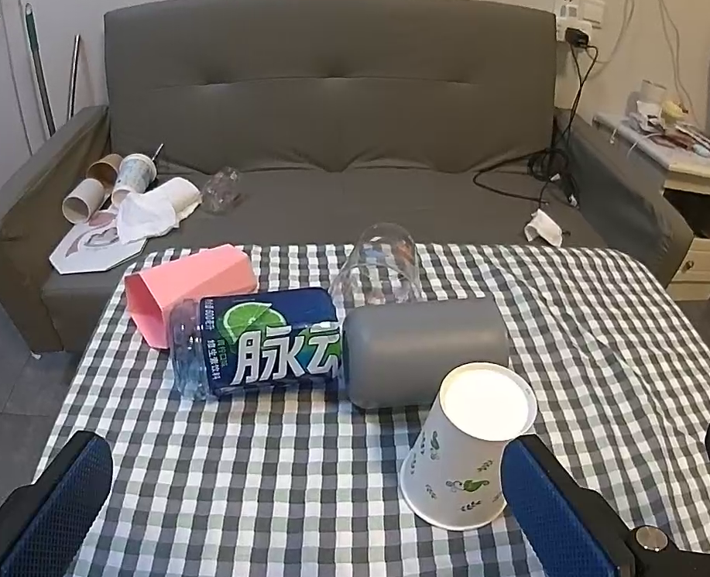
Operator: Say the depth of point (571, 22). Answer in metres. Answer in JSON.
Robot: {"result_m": 1.112}
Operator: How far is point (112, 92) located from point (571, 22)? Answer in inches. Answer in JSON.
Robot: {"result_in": 50.1}
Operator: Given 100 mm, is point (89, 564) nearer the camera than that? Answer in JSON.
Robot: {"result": false}
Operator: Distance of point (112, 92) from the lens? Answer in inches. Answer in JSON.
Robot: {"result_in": 40.6}
